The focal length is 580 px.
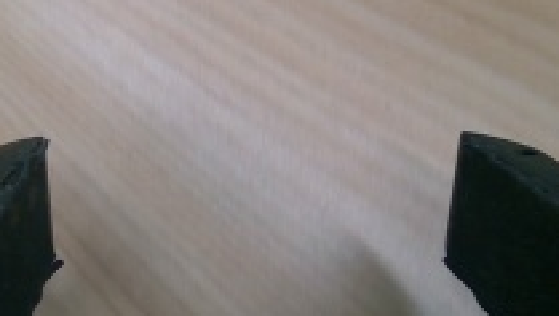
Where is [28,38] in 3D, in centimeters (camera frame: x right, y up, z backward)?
(-5.8, 2.7, -12.7)

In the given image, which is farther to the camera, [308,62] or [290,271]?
[308,62]

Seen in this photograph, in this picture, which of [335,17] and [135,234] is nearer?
[135,234]

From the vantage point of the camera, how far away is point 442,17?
151 millimetres

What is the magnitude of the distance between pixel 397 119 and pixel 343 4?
3.4cm

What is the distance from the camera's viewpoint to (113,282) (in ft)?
0.356

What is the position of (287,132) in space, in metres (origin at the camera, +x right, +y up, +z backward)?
(0.001, 0.006, -0.129)

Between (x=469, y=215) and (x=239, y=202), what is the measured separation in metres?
0.046

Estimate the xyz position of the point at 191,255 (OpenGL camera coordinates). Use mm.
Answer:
(-17, -19, -114)

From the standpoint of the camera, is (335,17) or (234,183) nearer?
(234,183)

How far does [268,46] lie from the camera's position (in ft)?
0.453

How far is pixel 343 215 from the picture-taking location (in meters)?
0.124

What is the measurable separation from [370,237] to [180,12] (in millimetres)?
68

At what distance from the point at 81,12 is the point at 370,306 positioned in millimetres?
91

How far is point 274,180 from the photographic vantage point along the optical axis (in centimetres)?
12.4

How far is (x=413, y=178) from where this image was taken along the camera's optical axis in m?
0.130

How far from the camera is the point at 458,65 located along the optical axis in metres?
0.146

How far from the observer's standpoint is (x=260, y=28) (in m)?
0.140

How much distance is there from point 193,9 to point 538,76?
0.279 feet

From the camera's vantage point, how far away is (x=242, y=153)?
125mm
